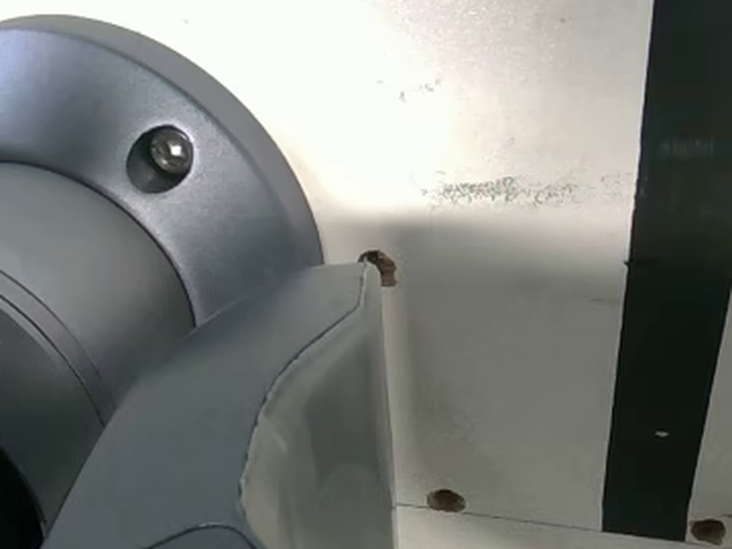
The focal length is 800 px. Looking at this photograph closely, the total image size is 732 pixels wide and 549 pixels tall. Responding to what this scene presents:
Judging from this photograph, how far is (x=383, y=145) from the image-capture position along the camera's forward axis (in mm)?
160

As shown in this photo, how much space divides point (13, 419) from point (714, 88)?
0.125 m

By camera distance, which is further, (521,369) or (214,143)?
(521,369)

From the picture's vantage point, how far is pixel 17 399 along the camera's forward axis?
114 millimetres

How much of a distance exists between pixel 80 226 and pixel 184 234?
0.79 inches

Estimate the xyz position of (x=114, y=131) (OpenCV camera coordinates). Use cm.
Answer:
(-4.7, -2.7, 15.2)

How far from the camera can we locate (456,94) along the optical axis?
15.1cm

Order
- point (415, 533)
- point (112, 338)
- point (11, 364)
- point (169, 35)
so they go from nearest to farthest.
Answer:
1. point (11, 364)
2. point (112, 338)
3. point (169, 35)
4. point (415, 533)

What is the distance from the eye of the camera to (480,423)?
18.9 centimetres

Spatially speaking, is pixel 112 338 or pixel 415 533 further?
pixel 415 533

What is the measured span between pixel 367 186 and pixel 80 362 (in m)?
0.067

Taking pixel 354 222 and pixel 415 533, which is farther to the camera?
pixel 415 533

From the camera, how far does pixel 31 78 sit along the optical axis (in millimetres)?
154

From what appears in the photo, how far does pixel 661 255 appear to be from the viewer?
0.156m

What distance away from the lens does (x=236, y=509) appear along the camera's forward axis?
74 mm

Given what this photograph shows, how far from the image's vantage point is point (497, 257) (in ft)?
0.543

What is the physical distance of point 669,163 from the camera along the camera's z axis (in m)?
0.147

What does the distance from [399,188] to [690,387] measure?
0.249ft

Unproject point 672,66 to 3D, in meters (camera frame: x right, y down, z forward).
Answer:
(0.052, -0.035, 0.139)

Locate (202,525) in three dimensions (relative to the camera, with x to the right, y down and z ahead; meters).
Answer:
(-0.015, 0.024, 0.073)

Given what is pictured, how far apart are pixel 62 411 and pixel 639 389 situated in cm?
11.9

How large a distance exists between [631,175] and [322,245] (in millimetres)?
65

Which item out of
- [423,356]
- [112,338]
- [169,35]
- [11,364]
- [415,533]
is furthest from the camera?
[415,533]
